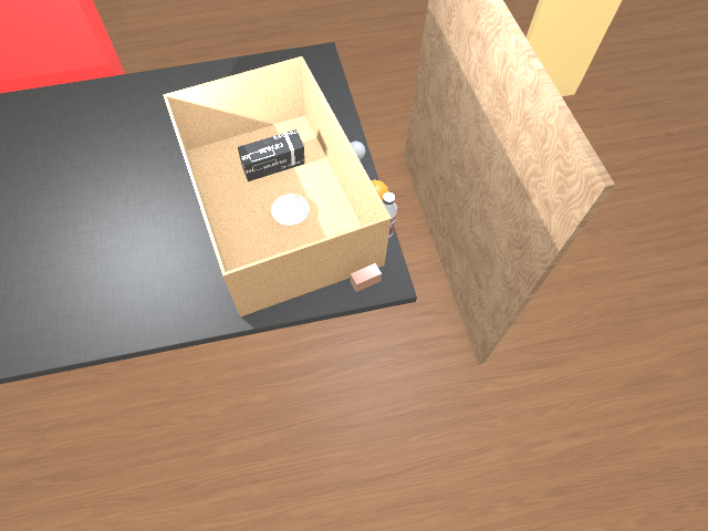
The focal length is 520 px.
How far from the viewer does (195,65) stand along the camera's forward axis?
1.756 m

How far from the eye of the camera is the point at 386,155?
8.214 feet

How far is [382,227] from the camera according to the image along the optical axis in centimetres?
121.1

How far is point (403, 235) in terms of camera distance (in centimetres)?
228.1

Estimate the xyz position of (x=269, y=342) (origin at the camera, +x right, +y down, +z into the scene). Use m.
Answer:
(-0.334, 0.301, 2.021)

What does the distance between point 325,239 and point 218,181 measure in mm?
517

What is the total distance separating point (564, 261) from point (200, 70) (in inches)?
64.06

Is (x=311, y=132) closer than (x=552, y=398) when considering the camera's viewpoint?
Yes

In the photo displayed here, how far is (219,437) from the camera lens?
183.8cm

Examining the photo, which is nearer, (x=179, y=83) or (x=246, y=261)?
(x=246, y=261)

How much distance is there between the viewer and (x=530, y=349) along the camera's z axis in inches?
80.19

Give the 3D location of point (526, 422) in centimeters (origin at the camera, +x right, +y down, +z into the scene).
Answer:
(61.6, 56.2, 189.9)

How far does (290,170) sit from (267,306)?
1.463 ft

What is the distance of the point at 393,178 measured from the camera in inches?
95.85

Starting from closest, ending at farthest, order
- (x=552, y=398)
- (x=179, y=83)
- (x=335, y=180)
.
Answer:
(x=335, y=180) → (x=179, y=83) → (x=552, y=398)

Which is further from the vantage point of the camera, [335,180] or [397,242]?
[335,180]

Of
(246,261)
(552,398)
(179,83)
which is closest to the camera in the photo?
(246,261)

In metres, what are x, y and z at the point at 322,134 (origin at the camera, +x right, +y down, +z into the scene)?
(-0.093, -0.385, 1.515)

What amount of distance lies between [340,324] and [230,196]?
788 mm

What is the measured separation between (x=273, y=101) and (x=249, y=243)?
0.458 metres

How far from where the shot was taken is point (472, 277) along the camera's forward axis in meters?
1.879

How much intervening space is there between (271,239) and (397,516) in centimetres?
102.9

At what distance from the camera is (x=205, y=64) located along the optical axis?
5.771ft
